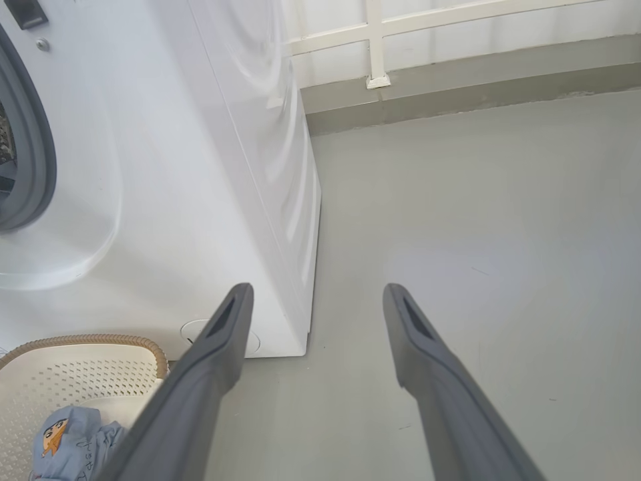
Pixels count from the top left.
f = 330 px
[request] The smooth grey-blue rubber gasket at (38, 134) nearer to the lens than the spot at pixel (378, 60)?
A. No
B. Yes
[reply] B.
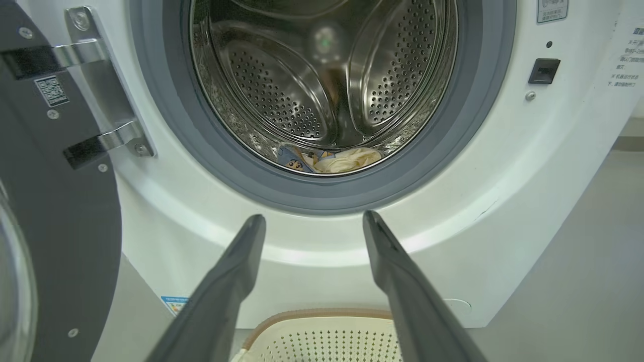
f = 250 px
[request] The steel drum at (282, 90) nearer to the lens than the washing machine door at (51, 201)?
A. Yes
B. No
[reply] B.
